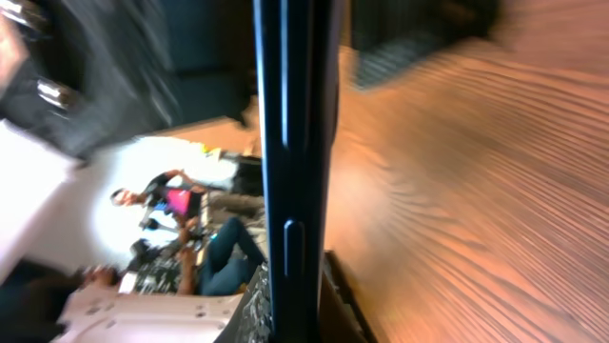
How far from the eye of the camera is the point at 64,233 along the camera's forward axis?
11.537ft

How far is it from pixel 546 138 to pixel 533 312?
0.476 feet

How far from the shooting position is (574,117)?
0.25 metres

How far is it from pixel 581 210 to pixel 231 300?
1.184ft

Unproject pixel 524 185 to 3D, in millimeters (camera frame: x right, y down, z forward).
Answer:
(199, 13, 273)

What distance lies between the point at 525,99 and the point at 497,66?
0.180ft

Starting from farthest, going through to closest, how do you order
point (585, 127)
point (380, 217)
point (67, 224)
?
point (67, 224) → point (380, 217) → point (585, 127)

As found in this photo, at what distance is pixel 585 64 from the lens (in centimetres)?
24.5

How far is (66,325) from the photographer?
28.2 centimetres

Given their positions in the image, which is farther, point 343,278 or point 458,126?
point 343,278

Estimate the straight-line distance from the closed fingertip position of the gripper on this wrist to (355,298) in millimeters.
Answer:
429

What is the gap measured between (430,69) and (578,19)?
0.17 meters

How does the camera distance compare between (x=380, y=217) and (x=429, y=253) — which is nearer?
(x=429, y=253)

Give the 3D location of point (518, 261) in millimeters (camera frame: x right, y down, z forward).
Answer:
(188, 79, 266)

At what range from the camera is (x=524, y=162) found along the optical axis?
0.907 ft

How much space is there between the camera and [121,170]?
148.61 inches

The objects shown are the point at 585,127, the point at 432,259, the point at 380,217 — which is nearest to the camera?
the point at 585,127

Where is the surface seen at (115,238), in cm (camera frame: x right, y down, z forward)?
(-218.5, 80.2, 359.6)

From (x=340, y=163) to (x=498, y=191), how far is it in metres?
0.34

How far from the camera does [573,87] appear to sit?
25.0 cm

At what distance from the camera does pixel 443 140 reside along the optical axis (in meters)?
0.37

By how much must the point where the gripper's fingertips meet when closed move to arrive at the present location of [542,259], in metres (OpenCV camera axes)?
(0.196, 0.038, 0.154)

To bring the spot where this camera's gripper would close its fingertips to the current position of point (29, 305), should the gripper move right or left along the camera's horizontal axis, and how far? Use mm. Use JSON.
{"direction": "left", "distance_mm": 244}

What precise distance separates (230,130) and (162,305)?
0.58 m

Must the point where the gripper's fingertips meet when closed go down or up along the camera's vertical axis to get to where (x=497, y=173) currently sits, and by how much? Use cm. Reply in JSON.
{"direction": "up", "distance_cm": 3.1}

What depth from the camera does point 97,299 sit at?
0.32m
